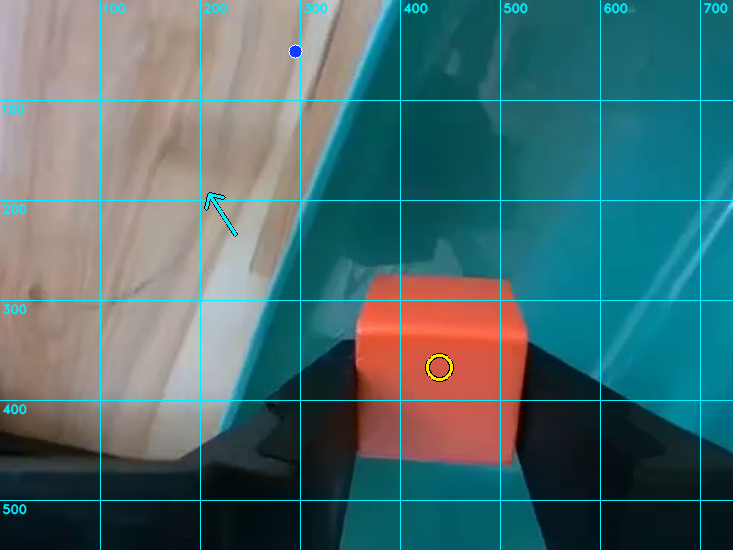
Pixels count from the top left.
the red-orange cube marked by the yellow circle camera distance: 88 millimeters
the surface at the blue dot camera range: 143 millimeters
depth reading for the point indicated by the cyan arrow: 158 millimeters
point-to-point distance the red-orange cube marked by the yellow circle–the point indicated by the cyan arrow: 102 millimeters
